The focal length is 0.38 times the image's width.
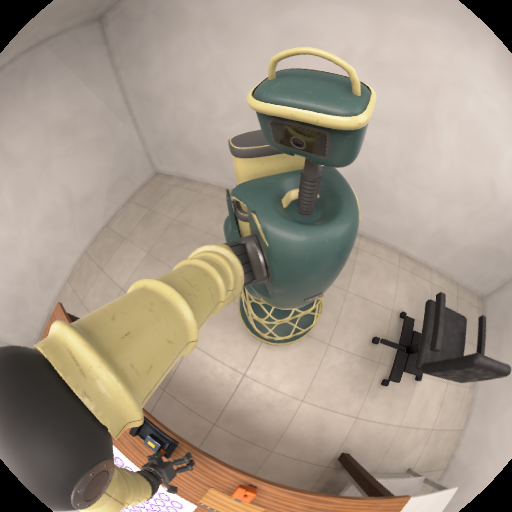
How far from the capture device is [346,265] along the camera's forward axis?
1556 mm

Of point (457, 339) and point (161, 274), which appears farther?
point (161, 274)

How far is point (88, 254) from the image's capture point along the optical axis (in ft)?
5.948

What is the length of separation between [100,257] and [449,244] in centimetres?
356.9

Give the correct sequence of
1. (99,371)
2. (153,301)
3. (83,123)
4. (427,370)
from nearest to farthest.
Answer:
(99,371)
(153,301)
(427,370)
(83,123)

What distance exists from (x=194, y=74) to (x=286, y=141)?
1.616 m

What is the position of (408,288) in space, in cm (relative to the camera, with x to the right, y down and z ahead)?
(137.9, 29.4, 138.9)

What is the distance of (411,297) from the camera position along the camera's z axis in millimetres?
1344

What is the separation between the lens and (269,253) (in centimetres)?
42.7

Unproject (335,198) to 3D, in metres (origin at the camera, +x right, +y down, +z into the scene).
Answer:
(0.191, -0.138, 0.433)

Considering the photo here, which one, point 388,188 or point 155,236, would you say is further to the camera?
point 155,236

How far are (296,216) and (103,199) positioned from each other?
251.4cm

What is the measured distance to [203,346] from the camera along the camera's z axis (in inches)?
51.08

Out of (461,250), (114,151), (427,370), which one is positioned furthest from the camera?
(114,151)

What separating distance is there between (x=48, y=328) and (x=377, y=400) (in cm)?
223.9

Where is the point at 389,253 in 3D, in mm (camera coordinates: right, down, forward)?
(1276, -24, 1582)

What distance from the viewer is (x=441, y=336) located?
58.9 centimetres

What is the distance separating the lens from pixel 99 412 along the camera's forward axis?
6.1 centimetres

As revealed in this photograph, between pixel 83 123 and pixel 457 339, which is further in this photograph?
pixel 83 123

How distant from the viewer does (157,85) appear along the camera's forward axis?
3.971 ft

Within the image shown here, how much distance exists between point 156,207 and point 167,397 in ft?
6.458

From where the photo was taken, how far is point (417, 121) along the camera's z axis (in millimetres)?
686

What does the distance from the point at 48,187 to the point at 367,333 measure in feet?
10.672
